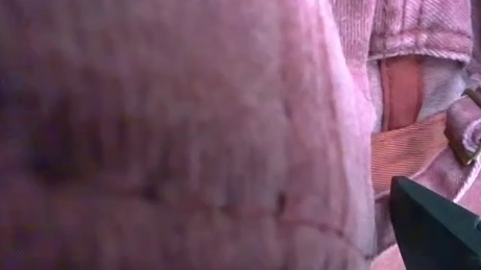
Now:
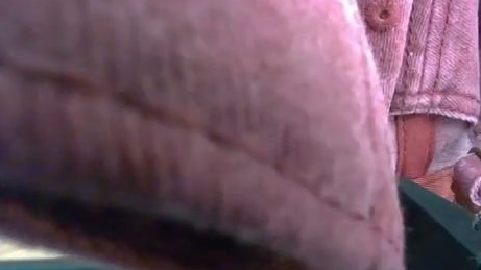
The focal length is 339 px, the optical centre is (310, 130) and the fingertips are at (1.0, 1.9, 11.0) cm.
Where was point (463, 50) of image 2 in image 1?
out of view
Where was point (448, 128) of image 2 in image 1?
[437, 70]
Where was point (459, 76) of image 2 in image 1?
[446, 10]
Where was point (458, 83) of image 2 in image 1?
[445, 18]
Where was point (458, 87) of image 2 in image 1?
[445, 22]
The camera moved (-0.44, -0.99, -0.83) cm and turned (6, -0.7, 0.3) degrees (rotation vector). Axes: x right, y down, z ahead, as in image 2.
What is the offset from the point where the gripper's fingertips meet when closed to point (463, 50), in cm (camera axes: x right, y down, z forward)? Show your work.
In image 1: out of view, so can't triangulate
Depth by eye ~ 12.7 cm
Right of the camera = (x - centre x) * depth / focal length = (463 - 310) * 12.7 / 339 = 5.7 cm
Down from the camera = (y - centre y) * depth / focal length = (50 - 130) * 12.7 / 339 = -3.0 cm
From the fingertips = (right, down, depth) - fingertips = (5.7, -3.0, 12.7) - (1.0, 1.9, 11.0) = (4.7, -4.9, 1.7) cm
Between the fingers? no
